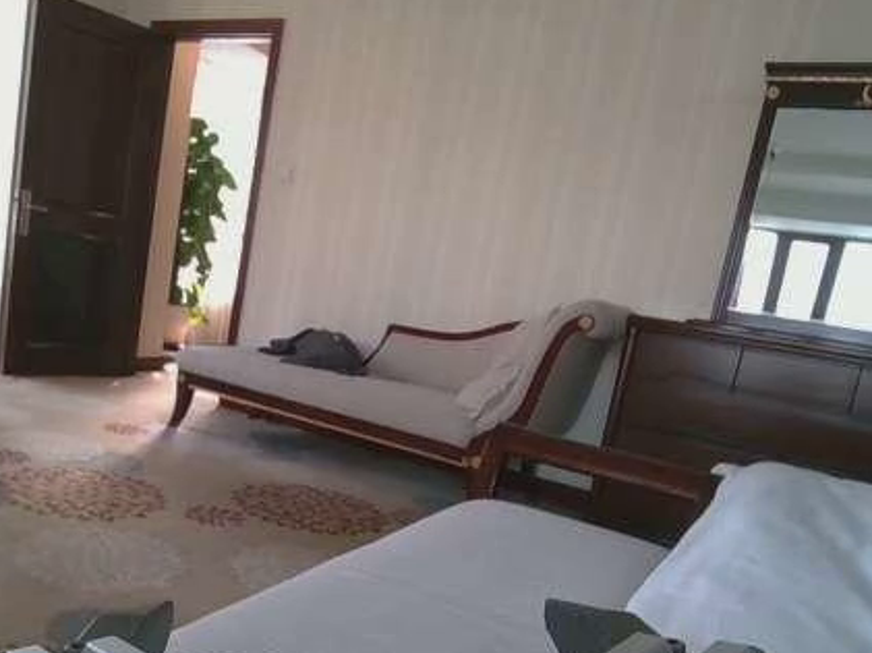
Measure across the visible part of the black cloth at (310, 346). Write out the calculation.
Physical size ≈ 47.4 cm
Edge pixels: (272, 340), (362, 356)
Size in the image = √((362 - 272)² + (356 - 340)²) = 91 px
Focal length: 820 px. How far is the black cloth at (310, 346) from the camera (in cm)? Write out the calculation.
Depth = focal length · physical size / size in the image = 820 · 47.4 / 91 = 427.1 cm
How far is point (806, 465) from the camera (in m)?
2.784
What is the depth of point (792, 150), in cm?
310.5
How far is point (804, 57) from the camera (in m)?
3.101
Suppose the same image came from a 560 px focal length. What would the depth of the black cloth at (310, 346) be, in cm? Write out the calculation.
Depth = focal length · physical size / size in the image = 560 · 47.4 / 91 = 291.7 cm
